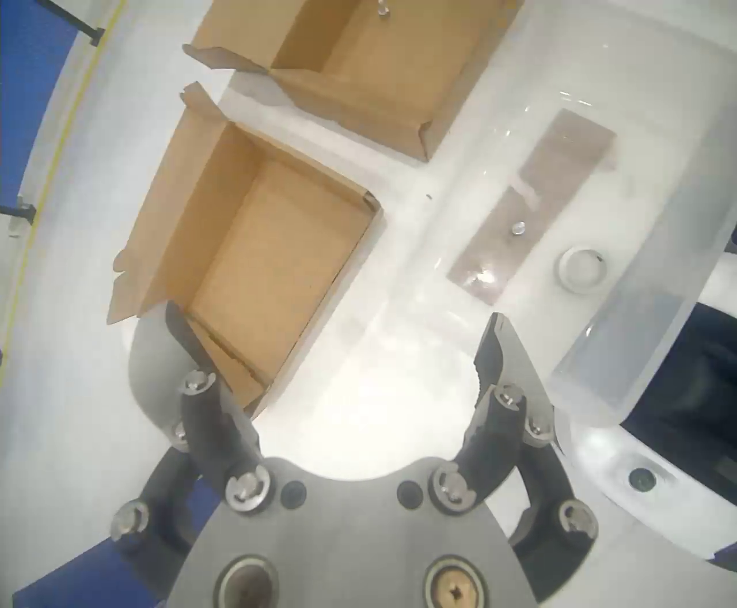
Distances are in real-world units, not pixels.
What's the length of the vector from the spot at pixel (98, 526) to the spot at pixel (310, 153)?

Looks like 2.981m.

Estimate depth: the bolt at (516, 229).

I'd estimate 0.290m.

Depth of the spot at pixel (565, 395) from the viewer?

Estimated at 0.269m.

The bolt at (516, 229) is how far from the spot at pixel (616, 300)?

It comes to 0.119m.

closest to cam between the spot at pixel (98, 526) and the spot at pixel (411, 63)?

The closer one is the spot at pixel (411, 63).

does the spot at pixel (477, 124) sit closer to the lens than the spot at pixel (616, 300) does

No

Estimate depth: the spot at pixel (242, 152).

Maybe 0.375m.

The spot at pixel (310, 153) is how far from the camera?

That's 0.378m.

